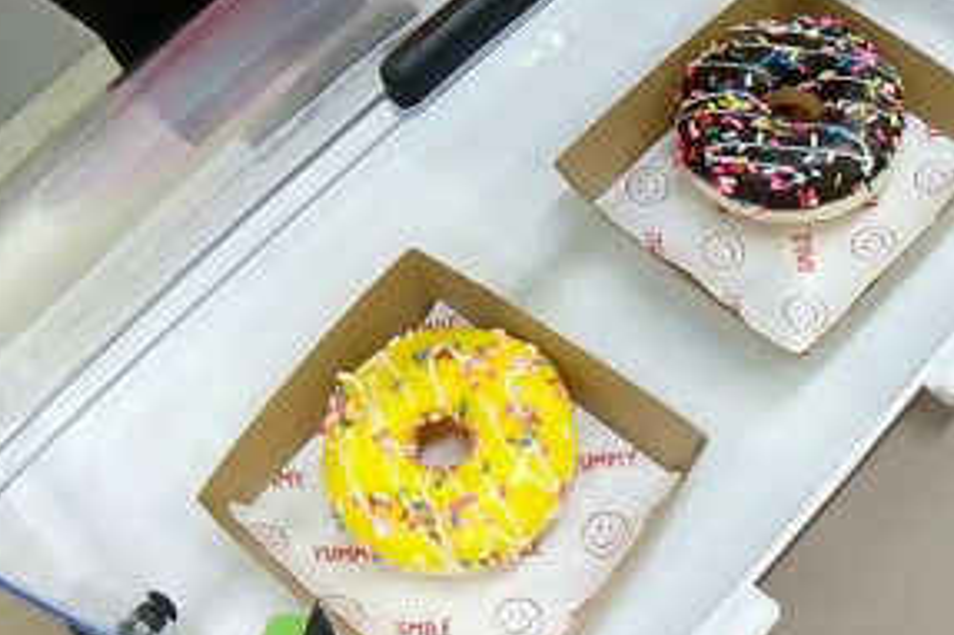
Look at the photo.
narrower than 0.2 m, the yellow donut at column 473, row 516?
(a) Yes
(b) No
(a) Yes
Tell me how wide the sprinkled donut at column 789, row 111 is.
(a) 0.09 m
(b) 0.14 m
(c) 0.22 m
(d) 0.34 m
(a) 0.09 m
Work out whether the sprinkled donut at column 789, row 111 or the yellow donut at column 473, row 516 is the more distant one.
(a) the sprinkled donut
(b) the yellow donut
(a) the sprinkled donut
